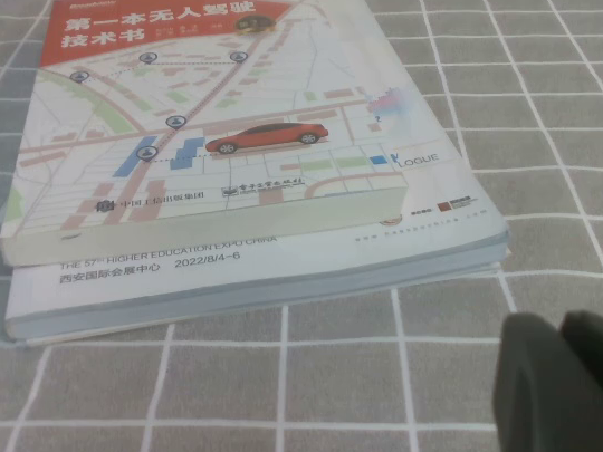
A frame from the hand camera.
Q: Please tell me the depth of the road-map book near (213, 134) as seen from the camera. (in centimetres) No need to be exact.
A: ~33 cm
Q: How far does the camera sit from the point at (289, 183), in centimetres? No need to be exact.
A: ~30 cm
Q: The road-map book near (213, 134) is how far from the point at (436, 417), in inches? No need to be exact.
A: ~7 in
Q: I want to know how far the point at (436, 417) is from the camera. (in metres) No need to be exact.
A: ~0.25 m
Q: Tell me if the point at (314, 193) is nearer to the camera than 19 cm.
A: no
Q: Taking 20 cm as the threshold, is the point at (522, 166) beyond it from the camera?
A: yes
